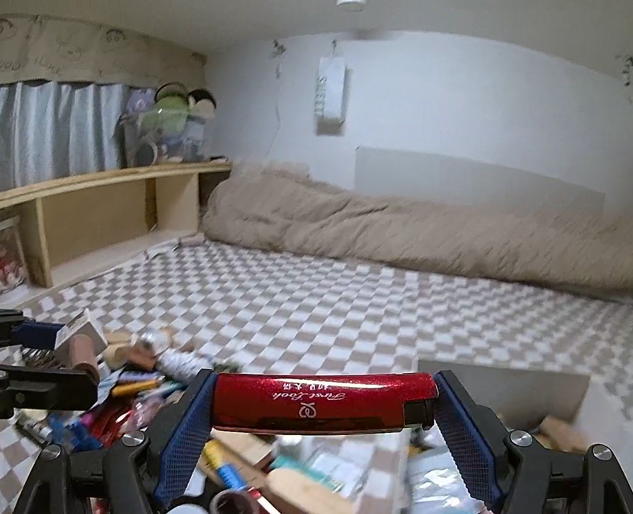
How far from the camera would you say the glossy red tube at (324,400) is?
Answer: The distance from the camera to the glossy red tube at (324,400) is 0.097 m.
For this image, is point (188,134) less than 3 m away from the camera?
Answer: Yes
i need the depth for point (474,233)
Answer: The depth of point (474,233) is 0.941 m.
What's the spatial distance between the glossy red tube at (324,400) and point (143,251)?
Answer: As the crow flies, the glossy red tube at (324,400) to point (143,251) is 1.046 m.
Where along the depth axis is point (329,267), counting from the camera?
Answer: The range from the camera to point (329,267) is 1.023 m.
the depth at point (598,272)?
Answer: The depth of point (598,272) is 0.725 m.
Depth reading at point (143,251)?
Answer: In this image, the depth of point (143,251) is roughly 0.961 m.
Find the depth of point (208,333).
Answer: The z-distance from the camera to point (208,333) is 0.607 m.
